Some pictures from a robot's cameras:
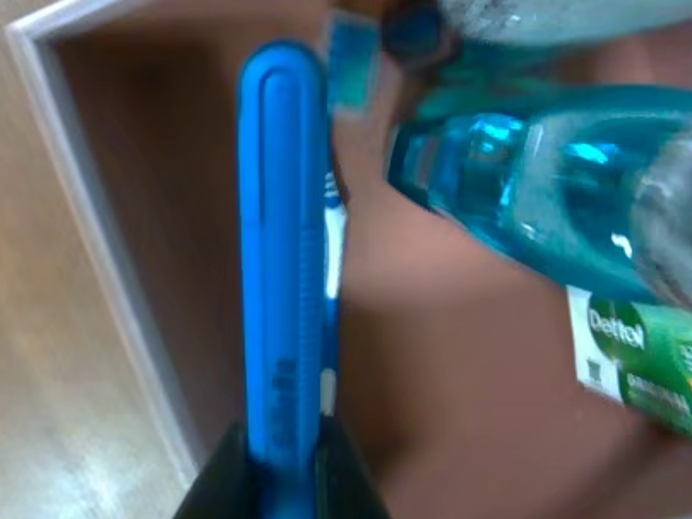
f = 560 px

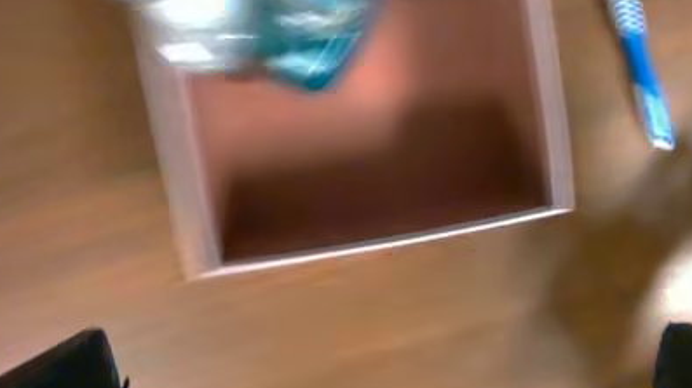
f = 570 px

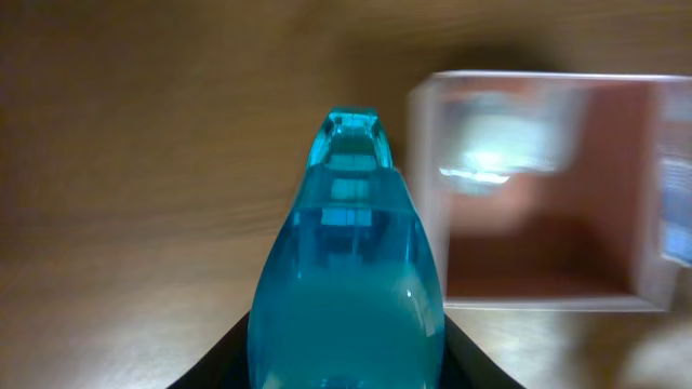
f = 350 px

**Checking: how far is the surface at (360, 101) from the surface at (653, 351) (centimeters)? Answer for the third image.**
44.3 centimeters.

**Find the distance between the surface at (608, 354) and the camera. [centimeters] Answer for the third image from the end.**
22.2 centimeters.

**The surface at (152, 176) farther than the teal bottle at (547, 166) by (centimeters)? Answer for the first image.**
10.8 centimeters.

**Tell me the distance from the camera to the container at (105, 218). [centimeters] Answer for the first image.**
14.1 centimeters.

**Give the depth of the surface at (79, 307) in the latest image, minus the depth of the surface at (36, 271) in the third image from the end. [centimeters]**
14.2 centimeters.

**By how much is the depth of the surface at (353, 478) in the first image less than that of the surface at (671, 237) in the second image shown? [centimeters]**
31.5 centimeters.

